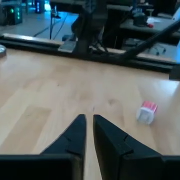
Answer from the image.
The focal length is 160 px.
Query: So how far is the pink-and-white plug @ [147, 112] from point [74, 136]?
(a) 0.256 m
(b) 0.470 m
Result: a
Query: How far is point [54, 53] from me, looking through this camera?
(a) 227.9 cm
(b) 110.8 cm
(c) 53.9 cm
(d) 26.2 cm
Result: c
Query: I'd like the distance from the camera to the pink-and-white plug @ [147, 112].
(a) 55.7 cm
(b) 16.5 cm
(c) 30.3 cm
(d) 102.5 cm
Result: c
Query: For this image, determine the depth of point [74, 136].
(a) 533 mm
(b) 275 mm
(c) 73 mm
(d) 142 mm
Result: c
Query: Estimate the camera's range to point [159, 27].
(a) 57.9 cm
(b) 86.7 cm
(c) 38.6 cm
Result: b
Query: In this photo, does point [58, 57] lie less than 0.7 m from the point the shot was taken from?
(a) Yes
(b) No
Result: a
